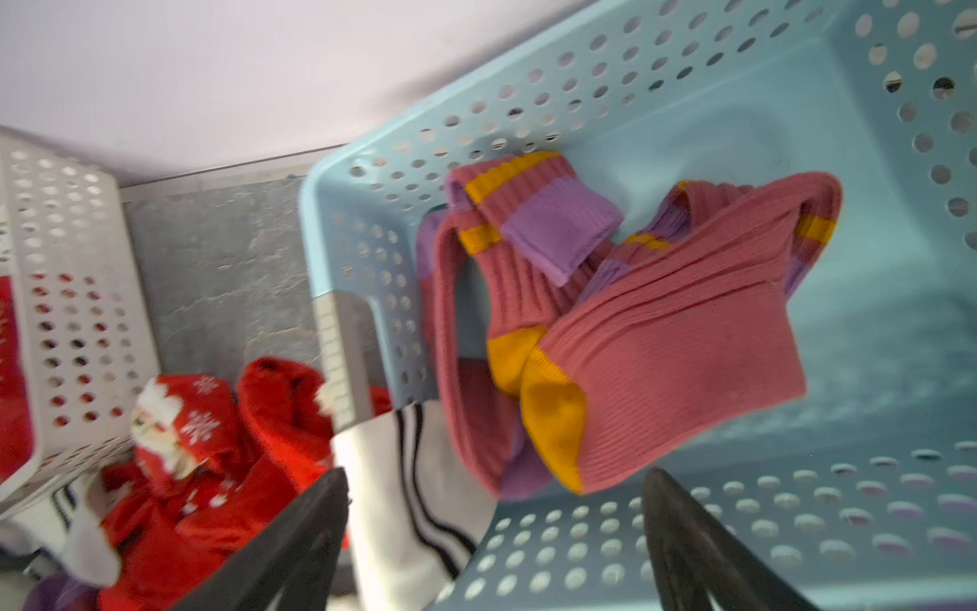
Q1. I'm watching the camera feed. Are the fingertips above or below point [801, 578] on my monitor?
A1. above

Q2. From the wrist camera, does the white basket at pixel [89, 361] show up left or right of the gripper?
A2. left

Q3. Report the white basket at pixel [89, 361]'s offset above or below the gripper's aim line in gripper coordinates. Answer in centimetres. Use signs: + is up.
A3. -8.5

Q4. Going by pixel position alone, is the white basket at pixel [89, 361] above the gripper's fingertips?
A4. yes

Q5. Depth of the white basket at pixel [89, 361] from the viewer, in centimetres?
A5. 28.5

